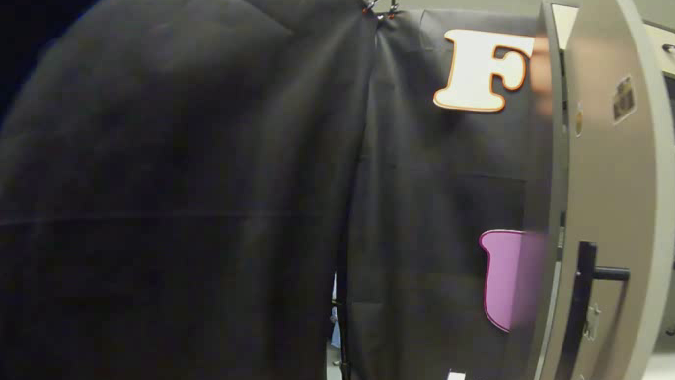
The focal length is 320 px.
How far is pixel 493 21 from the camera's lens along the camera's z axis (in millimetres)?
718

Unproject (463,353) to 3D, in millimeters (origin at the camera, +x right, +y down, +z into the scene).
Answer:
(303, 474, 654)

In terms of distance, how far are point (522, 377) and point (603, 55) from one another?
1.553ft

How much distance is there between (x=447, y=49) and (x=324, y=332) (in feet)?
2.834

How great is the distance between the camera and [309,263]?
62.1cm

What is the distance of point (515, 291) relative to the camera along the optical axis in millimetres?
594

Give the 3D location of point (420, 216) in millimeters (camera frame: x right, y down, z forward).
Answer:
(201, 72, 742)

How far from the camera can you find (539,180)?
0.437 meters

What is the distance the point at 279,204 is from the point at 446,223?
1.333 ft

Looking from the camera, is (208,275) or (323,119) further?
(323,119)

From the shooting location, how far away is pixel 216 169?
0.431 meters

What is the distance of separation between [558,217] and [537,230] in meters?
0.098

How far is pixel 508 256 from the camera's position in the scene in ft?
2.071

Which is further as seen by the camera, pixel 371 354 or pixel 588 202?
pixel 371 354

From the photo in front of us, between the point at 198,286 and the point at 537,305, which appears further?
the point at 198,286

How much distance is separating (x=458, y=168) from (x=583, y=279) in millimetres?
614

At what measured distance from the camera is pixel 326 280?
0.660 m

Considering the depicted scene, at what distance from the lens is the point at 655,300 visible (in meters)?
0.091

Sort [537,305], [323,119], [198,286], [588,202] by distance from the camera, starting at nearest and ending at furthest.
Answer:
[588,202], [537,305], [198,286], [323,119]

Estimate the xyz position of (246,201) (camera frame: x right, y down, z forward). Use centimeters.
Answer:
(-14.2, 1.5, 47.5)

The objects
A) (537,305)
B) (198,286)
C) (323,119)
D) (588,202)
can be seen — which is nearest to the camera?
(588,202)

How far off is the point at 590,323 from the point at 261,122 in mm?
520

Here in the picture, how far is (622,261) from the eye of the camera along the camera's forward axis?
13.7 centimetres
